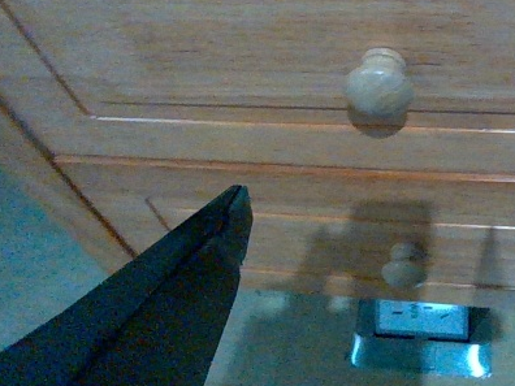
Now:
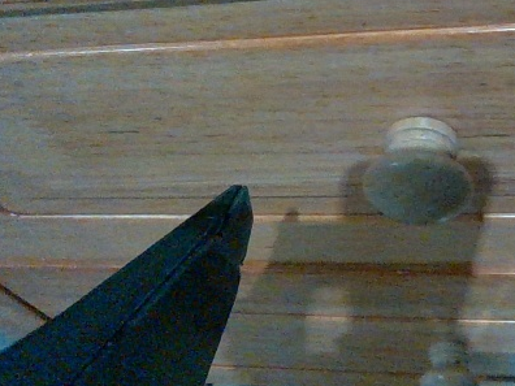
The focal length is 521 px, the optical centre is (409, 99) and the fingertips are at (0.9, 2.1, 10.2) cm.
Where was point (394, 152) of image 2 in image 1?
[363, 67]
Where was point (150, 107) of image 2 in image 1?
[208, 33]
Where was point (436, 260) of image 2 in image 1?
[395, 164]
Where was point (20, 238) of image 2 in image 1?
[91, 136]
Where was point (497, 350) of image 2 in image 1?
[443, 249]
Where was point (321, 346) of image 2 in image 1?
[312, 243]
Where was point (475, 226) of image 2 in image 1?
[421, 135]
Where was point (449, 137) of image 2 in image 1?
[401, 62]
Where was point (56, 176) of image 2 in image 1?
[131, 84]
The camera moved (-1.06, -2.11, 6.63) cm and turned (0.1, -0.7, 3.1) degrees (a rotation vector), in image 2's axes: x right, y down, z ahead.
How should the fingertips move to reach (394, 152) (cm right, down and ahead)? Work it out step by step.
In image 1: (363, 67)
Lens distortion: small
With the camera's turn undone = (363, 67) rotated by (-0.1, 0.7, -3.1) degrees = (368, 70)
Disparity in y = 70 - 152 = -82 px
Pixels from centre = 70 - 99 = -29 px
Depth = (focal length · move down - pixels from centre · move ahead) / disparity = (521 · (-2.11) - (-29) · 6.63) / (-82) = (-1099.31 - (-192.27)) / (-82) = -907.04 / (-82) = 11.1 cm
Right of the camera = (x - centre x) · depth / focal length = (394 - 409) · 11.1 / 521 = -0.3 cm
Down from the camera = (y - centre y) · depth / focal length = (152 - 99) · 11.1 / 521 = 1.1 cm
Offset = (right, down, depth) - fingertips = (-0.3, 1.1, 11.1) - (0.9, 2.1, 10.2) = (-1.2, -1.0, 0.9) cm
Would closing now pinch that exact spot? maybe
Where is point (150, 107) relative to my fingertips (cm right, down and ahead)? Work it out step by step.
In image 1: (208, 33)
Lens distortion: small
With the camera's turn undone = (208, 33) rotated by (-0.1, 0.7, -3.1) degrees = (212, 45)
Disparity in x = 212 - 150 = 62 px
Pixels from centre = 212 - 409 = -197 px
Depth = (focal length · move right - pixels from centre · move ahead) / disparity = (521 · (-1.06) - (-197) · 6.63) / 62 = (-552.26 - (-1306.11)) / 62 = 753.85 / 62 = 12.2 cm
Right of the camera = (x - centre x) · depth / focal length = (150 - 409) · 12.2 / 521 = -6.1 cm
Down from the camera = (y - centre y) · depth / focal length = (107 - 99) · 12.2 / 521 = 0.2 cm
Offset = (right, down, depth) - fingertips = (-6.1, 0.2, 12.2) - (0.9, 2.1, 10.2) = (-7.0, -1.9, 2.0) cm
Would closing now pinch that exact spot? no
